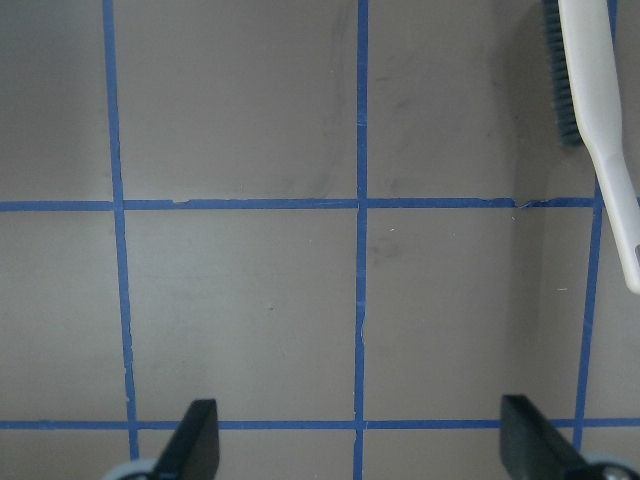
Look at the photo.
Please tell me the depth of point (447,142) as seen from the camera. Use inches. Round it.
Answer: About 18in.
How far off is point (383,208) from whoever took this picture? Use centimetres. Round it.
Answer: About 46cm.
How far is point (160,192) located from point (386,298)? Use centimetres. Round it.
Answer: Roughly 25cm in a straight line.
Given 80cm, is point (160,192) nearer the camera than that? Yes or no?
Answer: yes
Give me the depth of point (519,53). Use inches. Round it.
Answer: 17in from the camera.
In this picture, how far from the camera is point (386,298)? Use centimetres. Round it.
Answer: It's 48cm away.
